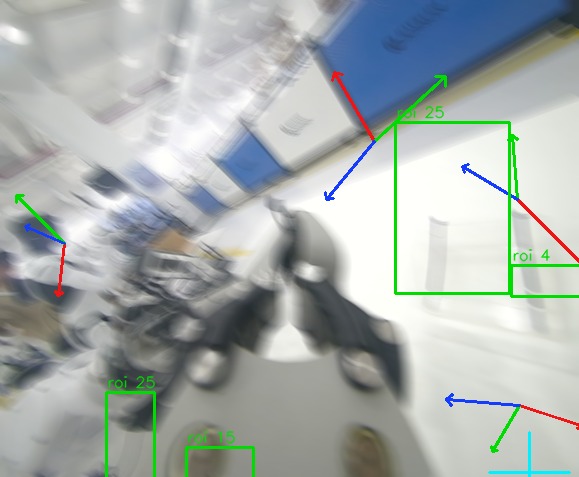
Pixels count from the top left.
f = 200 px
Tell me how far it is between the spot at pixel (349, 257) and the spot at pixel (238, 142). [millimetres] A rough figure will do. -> 3281
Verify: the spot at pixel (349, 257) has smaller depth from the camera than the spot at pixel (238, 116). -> yes
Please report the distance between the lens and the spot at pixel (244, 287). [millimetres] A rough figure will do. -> 86
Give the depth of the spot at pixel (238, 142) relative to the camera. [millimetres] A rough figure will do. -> 3143
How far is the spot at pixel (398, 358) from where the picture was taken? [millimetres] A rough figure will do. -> 63
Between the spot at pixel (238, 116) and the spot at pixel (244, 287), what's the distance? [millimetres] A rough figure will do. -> 5838
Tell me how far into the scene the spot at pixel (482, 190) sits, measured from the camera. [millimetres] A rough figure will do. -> 277
